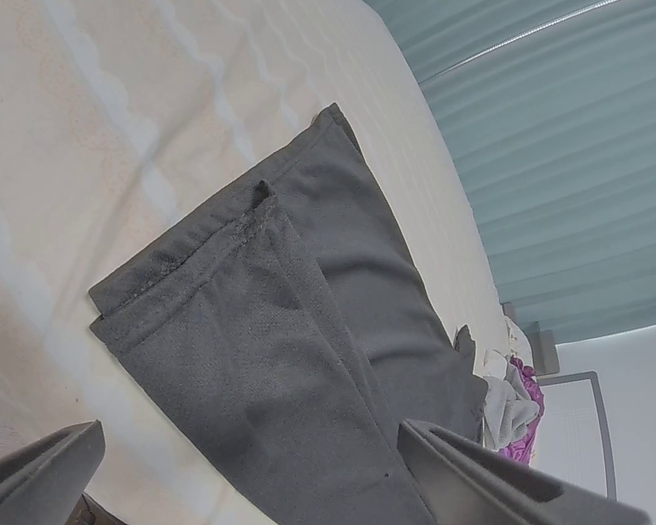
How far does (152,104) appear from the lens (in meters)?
0.137

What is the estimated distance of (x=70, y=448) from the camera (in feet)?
0.193

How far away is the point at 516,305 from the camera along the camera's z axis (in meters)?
1.906

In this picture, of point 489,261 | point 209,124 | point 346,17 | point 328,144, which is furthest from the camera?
point 489,261

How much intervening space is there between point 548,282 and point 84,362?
218.2 centimetres

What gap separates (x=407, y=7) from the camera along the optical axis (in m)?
1.310

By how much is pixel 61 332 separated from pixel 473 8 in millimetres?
1827

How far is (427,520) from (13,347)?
443 millimetres

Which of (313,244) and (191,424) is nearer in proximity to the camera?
(191,424)

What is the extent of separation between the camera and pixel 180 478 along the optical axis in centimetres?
11.7

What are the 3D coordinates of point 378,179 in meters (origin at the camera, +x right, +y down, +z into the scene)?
(0.062, -0.098, 0.387)

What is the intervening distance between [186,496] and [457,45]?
1.795 m

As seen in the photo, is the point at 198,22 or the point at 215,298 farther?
the point at 198,22

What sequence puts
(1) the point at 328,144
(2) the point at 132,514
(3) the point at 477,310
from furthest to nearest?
(3) the point at 477,310 > (1) the point at 328,144 > (2) the point at 132,514

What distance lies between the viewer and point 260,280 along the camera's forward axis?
166 mm

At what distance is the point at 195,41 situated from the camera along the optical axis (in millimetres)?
175

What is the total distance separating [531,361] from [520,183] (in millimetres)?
857

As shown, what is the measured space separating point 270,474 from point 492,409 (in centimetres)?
66.7

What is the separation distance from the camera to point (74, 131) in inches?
4.01

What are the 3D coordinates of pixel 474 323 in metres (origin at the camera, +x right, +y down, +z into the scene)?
(0.344, 0.136, 0.733)

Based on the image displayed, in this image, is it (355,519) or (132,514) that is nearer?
(132,514)

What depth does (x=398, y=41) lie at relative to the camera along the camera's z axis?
1403 mm

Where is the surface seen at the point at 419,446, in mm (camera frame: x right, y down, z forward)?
(27, 50, 83)
